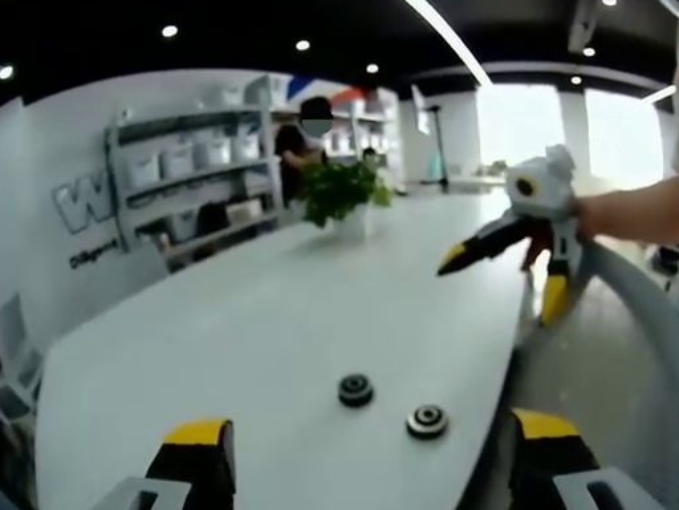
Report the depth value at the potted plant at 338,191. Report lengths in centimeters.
88.8

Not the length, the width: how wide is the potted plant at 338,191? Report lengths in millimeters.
300

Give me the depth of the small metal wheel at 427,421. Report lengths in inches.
10.4

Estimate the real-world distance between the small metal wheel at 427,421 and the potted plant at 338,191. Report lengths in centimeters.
79.0

